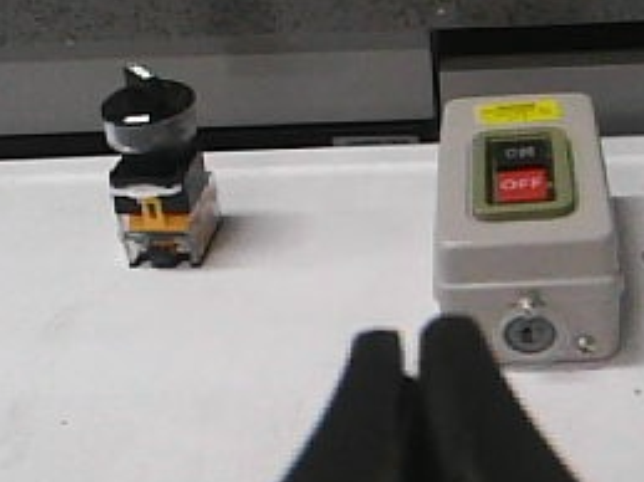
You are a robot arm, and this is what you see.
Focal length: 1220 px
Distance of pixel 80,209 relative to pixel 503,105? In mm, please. 187 mm
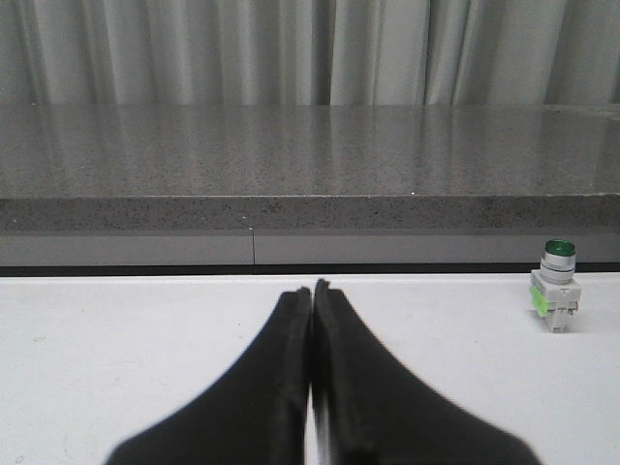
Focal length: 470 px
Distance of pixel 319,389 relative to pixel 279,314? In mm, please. 20 mm
